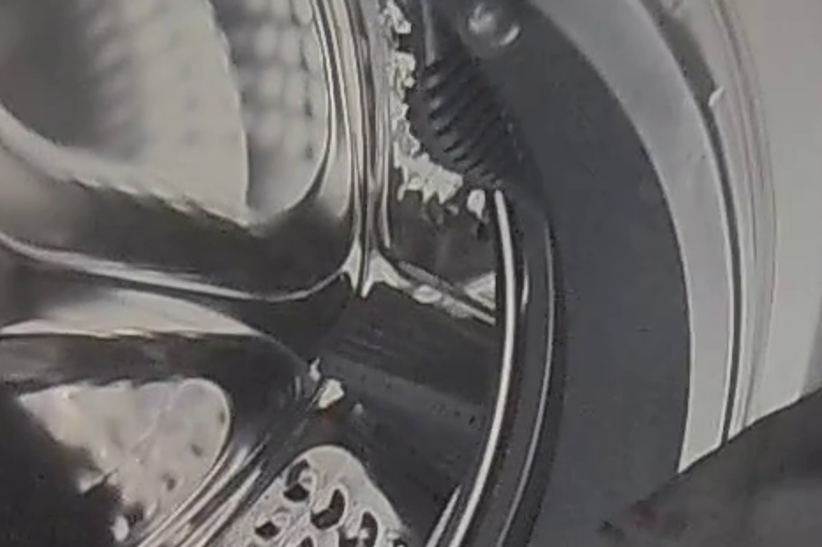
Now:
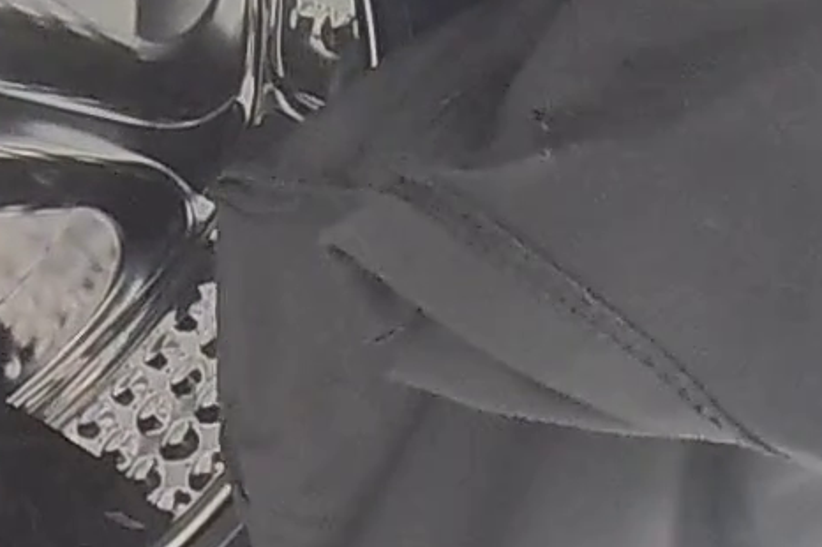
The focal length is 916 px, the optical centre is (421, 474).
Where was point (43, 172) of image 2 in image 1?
[154, 348]
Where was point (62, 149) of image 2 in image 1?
[172, 325]
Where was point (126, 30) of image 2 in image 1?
[233, 205]
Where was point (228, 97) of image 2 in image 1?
[335, 268]
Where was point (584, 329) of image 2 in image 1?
moved
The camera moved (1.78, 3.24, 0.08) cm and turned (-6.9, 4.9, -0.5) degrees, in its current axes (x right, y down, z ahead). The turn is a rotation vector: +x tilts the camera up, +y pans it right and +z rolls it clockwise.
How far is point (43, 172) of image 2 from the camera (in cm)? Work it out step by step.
Match in image 1: (154, 348)
Lens distortion: too large to triangulate
Depth by eye ≈ 42.9 cm
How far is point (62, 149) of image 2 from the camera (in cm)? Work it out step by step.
Match in image 1: (172, 325)
Lens distortion: too large to triangulate
Depth by eye ≈ 42.9 cm
